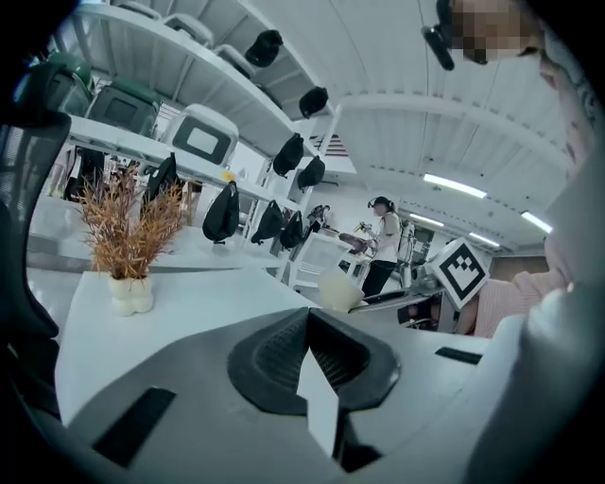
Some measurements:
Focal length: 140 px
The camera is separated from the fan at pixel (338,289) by 18.1 centimeters.
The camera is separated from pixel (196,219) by 328.5 centimeters.
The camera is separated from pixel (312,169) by 86.0 centimeters.
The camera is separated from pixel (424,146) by 168.3 centimeters.
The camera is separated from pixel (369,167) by 309.1 centimeters.
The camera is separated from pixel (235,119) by 71.9 centimeters.
